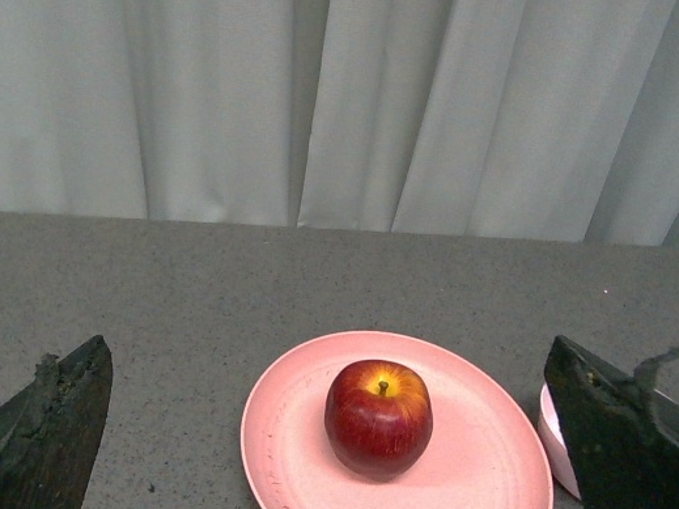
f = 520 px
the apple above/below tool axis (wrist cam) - 19.9 cm down
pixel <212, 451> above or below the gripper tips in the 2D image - below
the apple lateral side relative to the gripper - right
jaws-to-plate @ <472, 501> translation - 13.3 cm right, 27.4 cm down, 15.7 cm forward
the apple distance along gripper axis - 17.2 cm
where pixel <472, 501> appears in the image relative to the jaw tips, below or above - below
